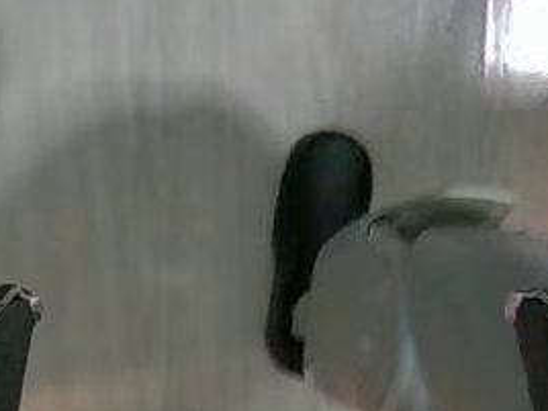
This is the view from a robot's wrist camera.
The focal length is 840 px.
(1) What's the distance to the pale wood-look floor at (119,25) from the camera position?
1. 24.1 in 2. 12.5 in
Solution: 1
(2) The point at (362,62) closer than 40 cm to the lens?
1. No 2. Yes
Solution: 1
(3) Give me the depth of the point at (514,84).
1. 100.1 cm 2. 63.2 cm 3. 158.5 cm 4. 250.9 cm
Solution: 2
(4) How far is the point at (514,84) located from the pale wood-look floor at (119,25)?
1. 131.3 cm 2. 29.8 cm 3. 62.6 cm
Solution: 2
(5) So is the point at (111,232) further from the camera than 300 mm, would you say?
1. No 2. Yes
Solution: 2
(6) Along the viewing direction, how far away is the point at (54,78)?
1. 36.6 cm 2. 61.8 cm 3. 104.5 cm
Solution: 2
